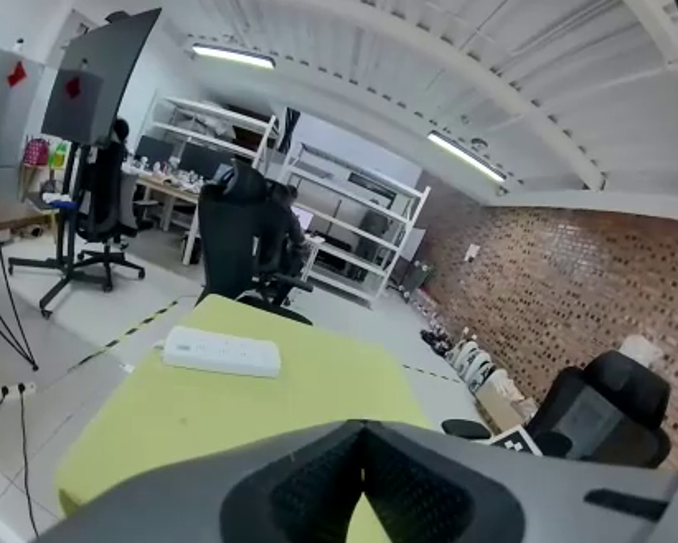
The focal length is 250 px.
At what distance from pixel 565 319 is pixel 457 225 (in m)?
3.29

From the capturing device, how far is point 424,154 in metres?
3.70

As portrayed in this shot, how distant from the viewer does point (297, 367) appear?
53.4cm

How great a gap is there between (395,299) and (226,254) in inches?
168.78

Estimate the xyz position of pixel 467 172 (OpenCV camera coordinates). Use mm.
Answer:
(2106, -1698, 3753)

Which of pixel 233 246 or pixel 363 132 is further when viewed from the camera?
pixel 363 132

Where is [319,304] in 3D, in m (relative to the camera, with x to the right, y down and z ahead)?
(-0.248, 0.405, 3.056)

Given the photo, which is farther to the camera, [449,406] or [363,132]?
[363,132]

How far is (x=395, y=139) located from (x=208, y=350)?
405.9cm

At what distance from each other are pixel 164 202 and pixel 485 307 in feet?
15.82

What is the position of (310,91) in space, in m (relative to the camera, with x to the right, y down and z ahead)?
(-0.459, -2.766, 3.451)

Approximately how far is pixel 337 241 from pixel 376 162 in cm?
281.7

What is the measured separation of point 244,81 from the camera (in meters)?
3.44

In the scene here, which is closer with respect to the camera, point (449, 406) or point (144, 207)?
point (144, 207)

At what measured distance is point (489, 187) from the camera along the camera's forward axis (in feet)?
12.50

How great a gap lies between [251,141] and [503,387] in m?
6.30

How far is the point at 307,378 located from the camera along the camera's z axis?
51.0 centimetres

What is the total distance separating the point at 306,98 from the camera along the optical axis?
3492 millimetres

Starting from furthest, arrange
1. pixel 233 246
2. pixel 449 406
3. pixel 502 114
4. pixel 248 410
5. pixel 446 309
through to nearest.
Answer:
pixel 446 309, pixel 502 114, pixel 449 406, pixel 233 246, pixel 248 410

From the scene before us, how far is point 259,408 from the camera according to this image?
37.8 cm

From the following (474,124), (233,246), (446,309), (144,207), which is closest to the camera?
(233,246)

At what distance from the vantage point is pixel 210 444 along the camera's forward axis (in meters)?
0.28

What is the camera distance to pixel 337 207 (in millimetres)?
4993
